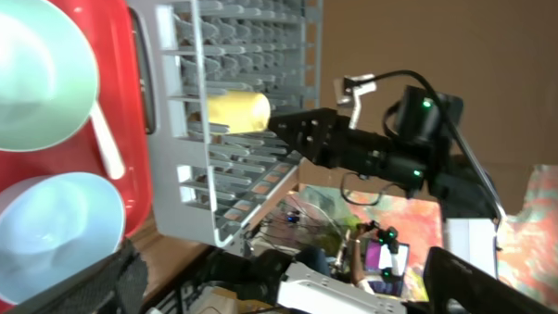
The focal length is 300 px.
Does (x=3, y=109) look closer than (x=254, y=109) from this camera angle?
Yes

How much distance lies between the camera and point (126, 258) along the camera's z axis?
0.086m

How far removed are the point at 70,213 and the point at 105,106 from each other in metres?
0.120

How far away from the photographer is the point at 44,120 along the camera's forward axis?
0.265 m

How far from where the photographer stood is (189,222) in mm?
414

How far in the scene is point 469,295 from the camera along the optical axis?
71 mm

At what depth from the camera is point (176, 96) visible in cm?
34.8

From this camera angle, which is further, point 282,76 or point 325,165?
point 282,76

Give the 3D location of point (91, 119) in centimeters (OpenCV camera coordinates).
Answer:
(-20.0, -4.0, 32.3)

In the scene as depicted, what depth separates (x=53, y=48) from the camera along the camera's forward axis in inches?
10.43

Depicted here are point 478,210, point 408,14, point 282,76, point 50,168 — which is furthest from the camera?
point 408,14

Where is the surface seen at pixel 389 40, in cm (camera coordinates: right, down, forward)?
(30.9, -32.5, 82.5)

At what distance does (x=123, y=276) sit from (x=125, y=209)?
1.110 feet

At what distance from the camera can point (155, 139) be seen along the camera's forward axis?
1.250 ft

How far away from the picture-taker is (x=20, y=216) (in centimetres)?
27.4

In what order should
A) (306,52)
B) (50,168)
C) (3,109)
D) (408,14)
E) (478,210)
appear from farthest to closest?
1. (408,14)
2. (306,52)
3. (478,210)
4. (50,168)
5. (3,109)

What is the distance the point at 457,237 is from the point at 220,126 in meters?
0.332

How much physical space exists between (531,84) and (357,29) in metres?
0.465

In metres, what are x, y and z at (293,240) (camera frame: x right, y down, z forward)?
(0.129, 0.740, 2.674)

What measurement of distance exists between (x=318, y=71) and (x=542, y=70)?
55.3 centimetres

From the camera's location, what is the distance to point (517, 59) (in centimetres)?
72.9

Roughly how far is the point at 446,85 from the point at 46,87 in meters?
0.863

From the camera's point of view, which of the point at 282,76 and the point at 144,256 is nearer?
the point at 144,256
